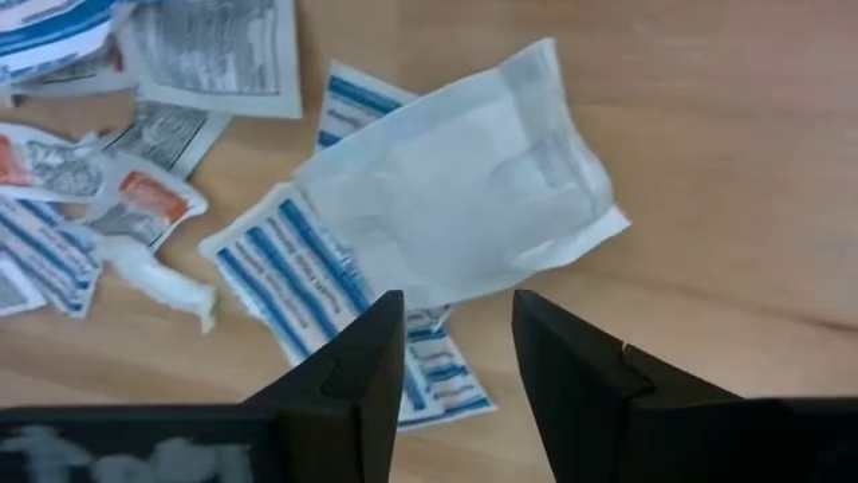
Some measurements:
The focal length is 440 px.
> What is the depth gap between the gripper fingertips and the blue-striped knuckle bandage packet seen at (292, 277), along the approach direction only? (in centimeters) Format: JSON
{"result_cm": 4.3}
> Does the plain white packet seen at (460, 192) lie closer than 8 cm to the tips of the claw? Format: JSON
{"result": true}
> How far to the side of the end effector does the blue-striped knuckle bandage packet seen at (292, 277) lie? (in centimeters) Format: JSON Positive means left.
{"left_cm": 5.7}
